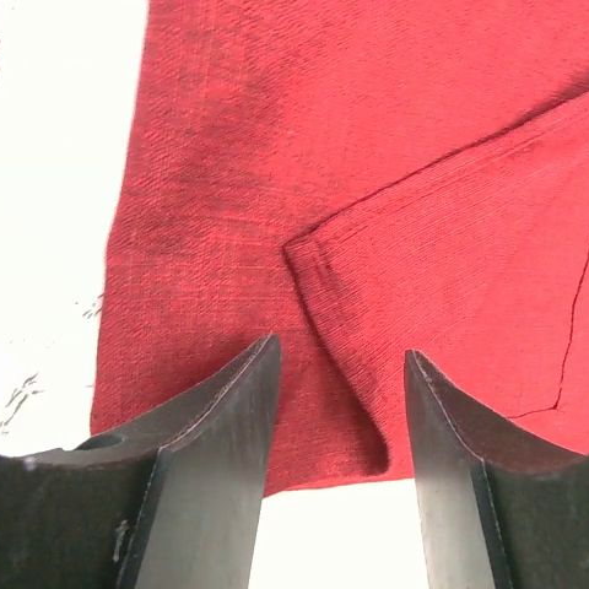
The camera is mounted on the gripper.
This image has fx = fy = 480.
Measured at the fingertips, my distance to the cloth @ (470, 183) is 9 centimeters.
